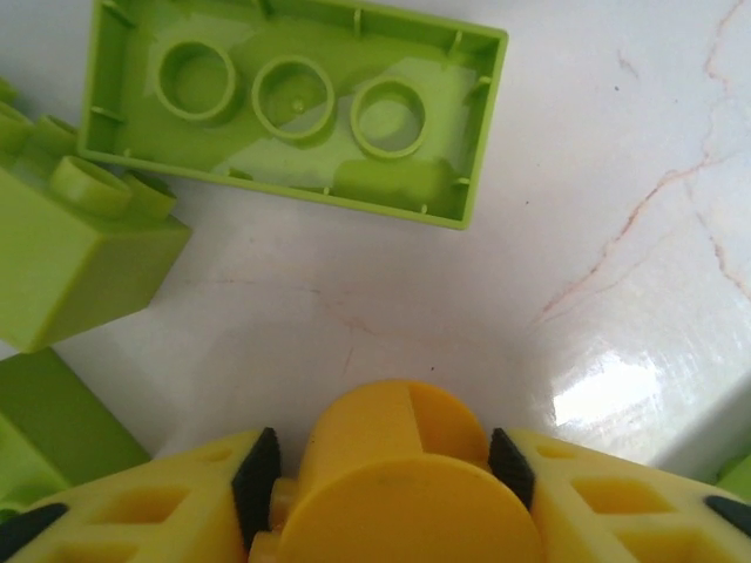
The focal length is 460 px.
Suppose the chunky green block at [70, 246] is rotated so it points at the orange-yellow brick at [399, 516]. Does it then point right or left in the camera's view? right
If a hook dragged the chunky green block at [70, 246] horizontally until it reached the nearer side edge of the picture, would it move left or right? left
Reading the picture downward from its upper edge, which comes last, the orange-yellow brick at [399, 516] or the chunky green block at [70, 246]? the orange-yellow brick
